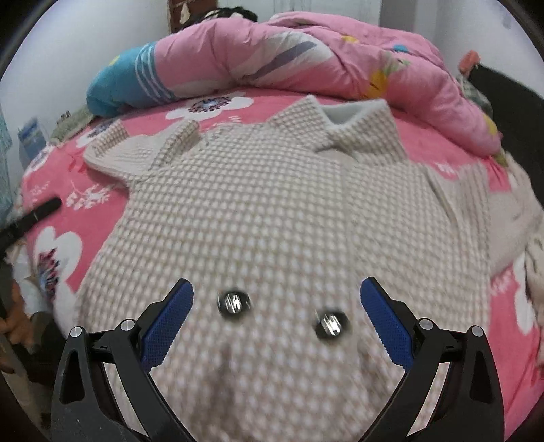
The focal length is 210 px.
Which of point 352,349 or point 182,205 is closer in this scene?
point 352,349

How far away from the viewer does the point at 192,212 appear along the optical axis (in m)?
0.213

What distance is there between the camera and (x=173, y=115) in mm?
464

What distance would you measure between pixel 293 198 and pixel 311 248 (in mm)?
66

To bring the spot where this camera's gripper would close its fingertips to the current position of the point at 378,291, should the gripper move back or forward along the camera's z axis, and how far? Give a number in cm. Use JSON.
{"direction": "back", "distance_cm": 3.9}

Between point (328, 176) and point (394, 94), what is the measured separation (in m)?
0.527

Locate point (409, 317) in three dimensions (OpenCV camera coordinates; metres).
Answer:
(0.056, 0.040, 0.069)

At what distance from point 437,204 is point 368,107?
0.206m

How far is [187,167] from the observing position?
25.8cm

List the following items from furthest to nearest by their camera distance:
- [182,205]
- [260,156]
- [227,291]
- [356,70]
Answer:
[356,70], [260,156], [182,205], [227,291]

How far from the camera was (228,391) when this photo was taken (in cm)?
10.9

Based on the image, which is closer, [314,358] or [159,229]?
[314,358]

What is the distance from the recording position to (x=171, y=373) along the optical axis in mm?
116

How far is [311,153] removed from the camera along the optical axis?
29.5 centimetres

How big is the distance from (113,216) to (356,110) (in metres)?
0.457

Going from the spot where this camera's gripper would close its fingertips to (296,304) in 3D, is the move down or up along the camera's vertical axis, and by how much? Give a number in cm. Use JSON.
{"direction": "down", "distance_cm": 2.6}

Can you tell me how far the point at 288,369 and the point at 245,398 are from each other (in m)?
0.039

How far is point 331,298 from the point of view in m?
0.156

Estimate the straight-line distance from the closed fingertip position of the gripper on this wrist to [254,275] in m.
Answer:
0.046

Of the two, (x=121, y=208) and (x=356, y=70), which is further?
(x=356, y=70)

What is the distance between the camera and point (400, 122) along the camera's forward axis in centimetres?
45.3

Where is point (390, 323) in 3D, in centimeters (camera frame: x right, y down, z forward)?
(4.9, 4.3, 7.3)

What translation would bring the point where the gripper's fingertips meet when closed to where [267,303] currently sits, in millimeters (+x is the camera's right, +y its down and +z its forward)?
(-9, 25, 24)

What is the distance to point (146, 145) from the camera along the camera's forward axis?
30.9 centimetres

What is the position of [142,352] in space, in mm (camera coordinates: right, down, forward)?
(-50, 48, 54)

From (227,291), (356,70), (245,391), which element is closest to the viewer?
(245,391)

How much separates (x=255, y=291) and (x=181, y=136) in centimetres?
28.0
